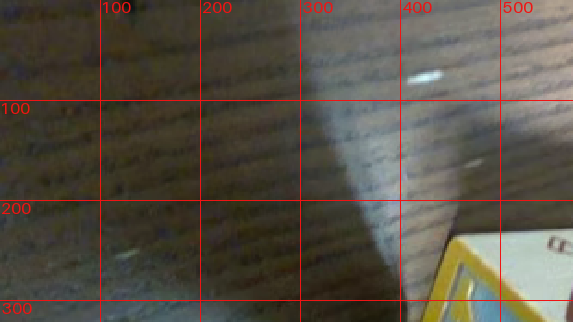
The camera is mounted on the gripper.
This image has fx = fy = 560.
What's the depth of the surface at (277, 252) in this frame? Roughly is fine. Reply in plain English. Roughly 8 cm from the viewpoint.
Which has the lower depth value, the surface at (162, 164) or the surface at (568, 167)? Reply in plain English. The surface at (162, 164) is closest.
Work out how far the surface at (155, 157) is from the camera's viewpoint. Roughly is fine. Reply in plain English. Around 7 cm.
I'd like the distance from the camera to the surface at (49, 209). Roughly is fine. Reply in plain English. About 7 cm from the camera.
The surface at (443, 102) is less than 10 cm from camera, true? yep
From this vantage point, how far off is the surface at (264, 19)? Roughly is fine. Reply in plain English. 7 cm or so.
